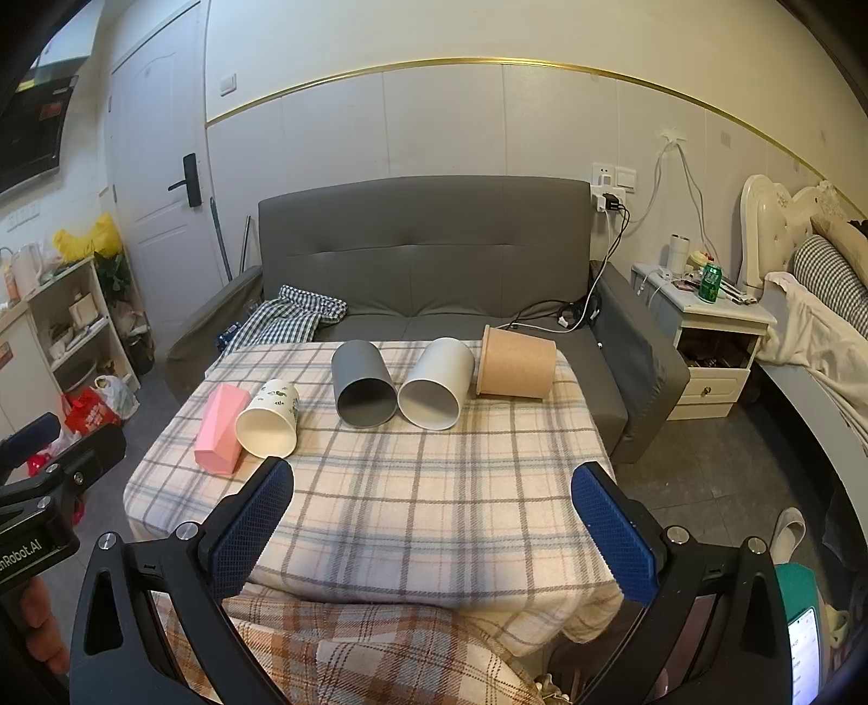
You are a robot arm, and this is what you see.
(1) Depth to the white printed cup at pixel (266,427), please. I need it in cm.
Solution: approx. 34.1cm
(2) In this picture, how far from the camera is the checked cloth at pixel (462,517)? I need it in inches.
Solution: approx. 10.9in
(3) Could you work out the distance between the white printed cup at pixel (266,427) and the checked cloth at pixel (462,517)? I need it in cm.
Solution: approx. 23.4cm
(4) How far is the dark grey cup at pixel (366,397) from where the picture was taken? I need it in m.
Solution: approx. 0.415m
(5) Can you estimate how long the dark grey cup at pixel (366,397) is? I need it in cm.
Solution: approx. 10.9cm
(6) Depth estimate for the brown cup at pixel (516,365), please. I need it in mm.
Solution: approx. 371mm
